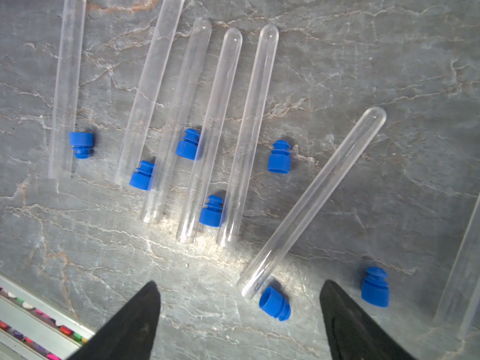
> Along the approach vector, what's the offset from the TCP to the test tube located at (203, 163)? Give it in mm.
~87 millimeters
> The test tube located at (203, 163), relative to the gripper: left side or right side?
left
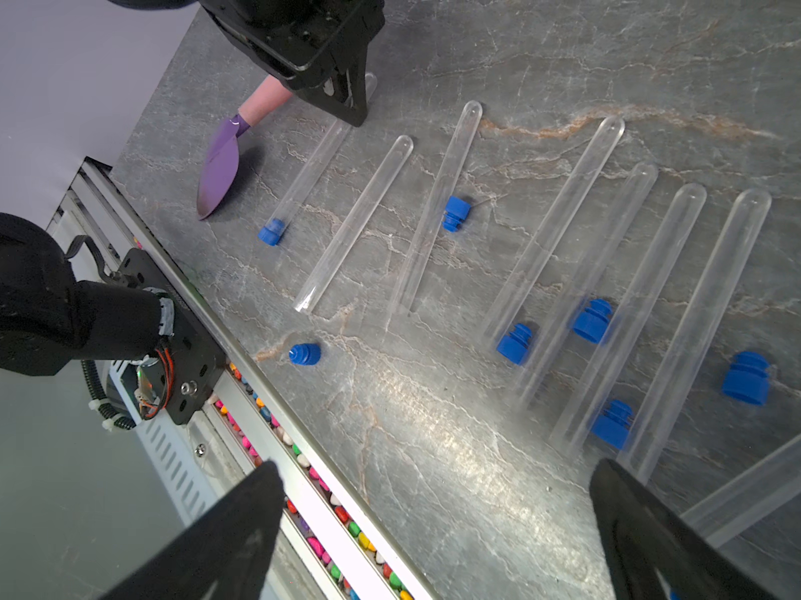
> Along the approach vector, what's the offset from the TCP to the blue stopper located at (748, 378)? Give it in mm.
~60 millimeters
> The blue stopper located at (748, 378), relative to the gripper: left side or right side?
right
